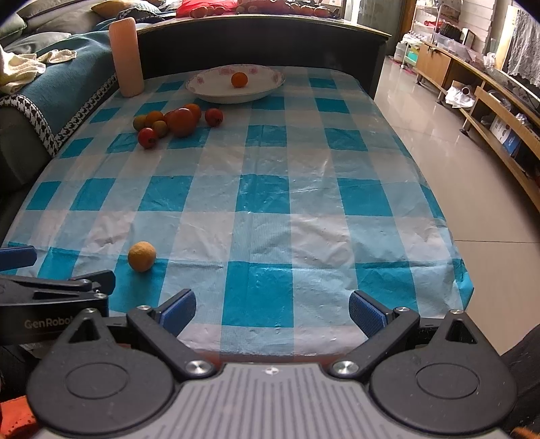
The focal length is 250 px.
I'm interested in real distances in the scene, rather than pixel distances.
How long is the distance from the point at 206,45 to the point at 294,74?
0.712 ft

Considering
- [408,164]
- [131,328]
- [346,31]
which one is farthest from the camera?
[346,31]

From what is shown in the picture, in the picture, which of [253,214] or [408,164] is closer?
[253,214]

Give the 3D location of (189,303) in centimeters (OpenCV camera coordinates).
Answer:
(-4.0, 3.3, 11.5)

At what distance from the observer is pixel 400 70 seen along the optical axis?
168.1cm

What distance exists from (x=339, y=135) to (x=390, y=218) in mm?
158

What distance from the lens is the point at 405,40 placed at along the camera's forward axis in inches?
59.84

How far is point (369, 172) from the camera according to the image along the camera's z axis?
0.289 metres

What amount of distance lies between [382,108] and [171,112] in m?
1.184

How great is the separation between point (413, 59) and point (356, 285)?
8.017 feet

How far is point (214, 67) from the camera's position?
492mm

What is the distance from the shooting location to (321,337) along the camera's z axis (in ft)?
0.585

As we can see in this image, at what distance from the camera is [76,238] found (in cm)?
22.2

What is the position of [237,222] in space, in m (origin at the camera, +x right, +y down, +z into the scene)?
(-0.033, -0.012, 0.241)

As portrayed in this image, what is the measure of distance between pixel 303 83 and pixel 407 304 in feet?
1.518

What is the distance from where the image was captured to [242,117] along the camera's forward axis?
36.4 cm

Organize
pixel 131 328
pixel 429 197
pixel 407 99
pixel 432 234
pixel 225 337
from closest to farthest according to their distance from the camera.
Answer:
pixel 131 328 < pixel 225 337 < pixel 432 234 < pixel 429 197 < pixel 407 99

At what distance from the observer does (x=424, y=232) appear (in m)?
0.236

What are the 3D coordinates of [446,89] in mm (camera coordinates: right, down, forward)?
(1190, -985, 1183)

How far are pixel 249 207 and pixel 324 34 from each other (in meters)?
0.471

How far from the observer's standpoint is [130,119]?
0.370 meters

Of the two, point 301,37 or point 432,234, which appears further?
point 301,37

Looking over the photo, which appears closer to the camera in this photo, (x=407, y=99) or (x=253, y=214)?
(x=253, y=214)
